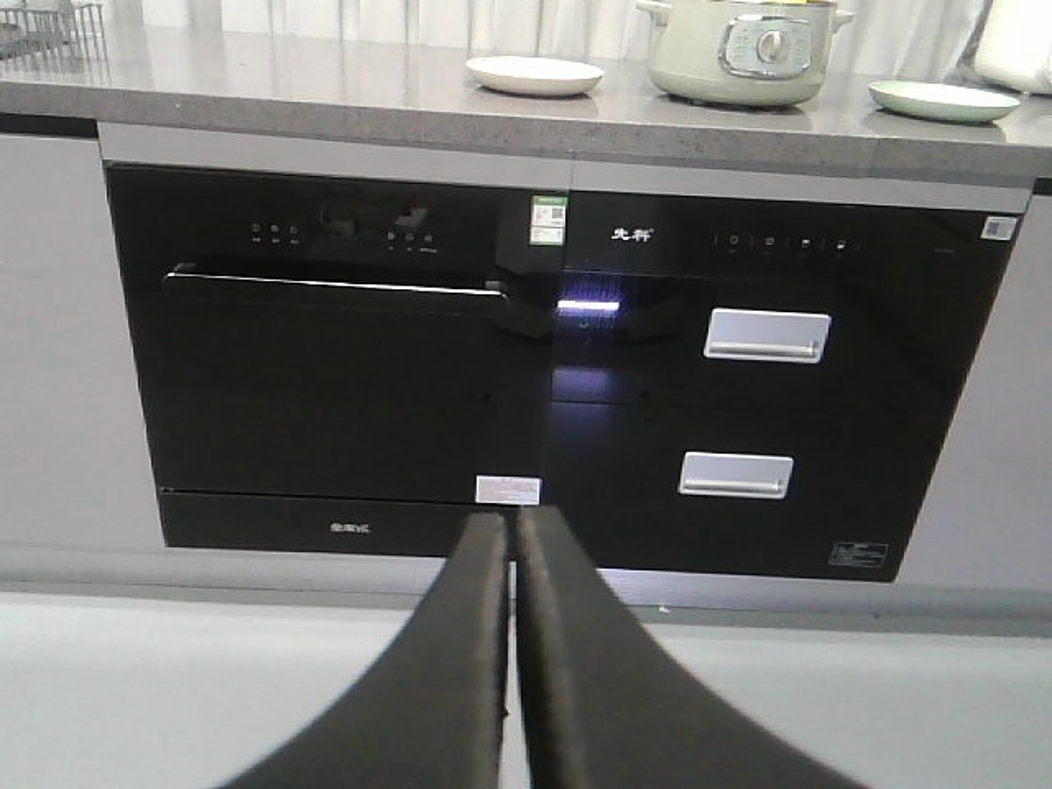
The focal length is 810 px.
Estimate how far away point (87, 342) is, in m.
1.117
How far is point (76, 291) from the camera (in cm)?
108.3
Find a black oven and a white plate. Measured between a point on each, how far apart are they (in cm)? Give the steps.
Black oven: pixel (378, 360), depth ≈ 114.0 cm
White plate: pixel (922, 99), depth ≈ 117.8 cm
Offset across the image ≈ 86.1 cm
Depth offset = 117.8 − 114.0 = 3.8 cm
Straight-line distance = √(offset across the image² + depth offset²) = √(86.1² + 3.8²) = 86.2 cm
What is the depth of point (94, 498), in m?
1.244
